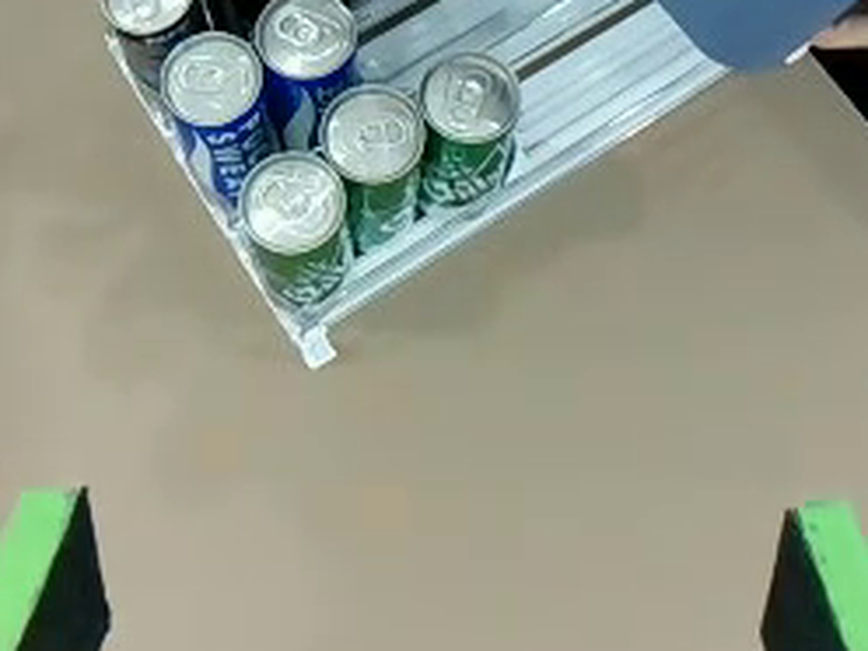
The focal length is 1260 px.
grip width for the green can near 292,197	4.7 cm
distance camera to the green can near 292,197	60.7 cm
